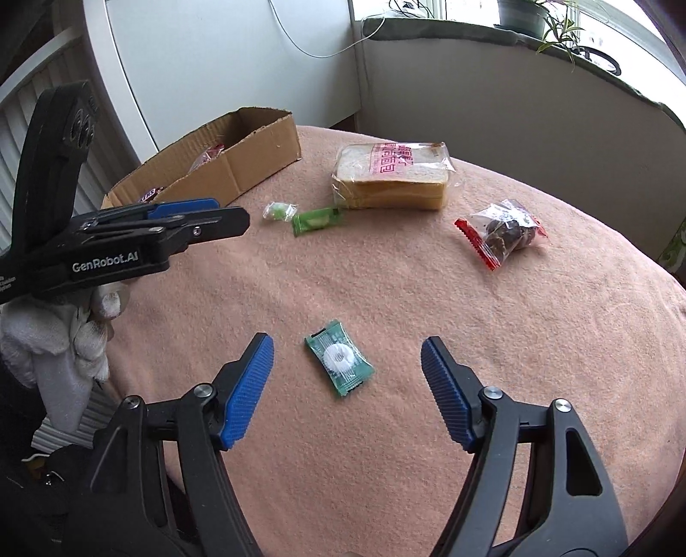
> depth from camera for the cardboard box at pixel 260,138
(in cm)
25.4 centimeters from the camera.
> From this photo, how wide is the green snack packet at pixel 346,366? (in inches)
roughly 0.9 inches
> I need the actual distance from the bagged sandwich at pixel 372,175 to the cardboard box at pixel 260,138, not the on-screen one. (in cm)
My estimate is 14.0 centimeters.
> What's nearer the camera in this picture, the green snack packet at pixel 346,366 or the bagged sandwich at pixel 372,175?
The green snack packet is the nearer one.
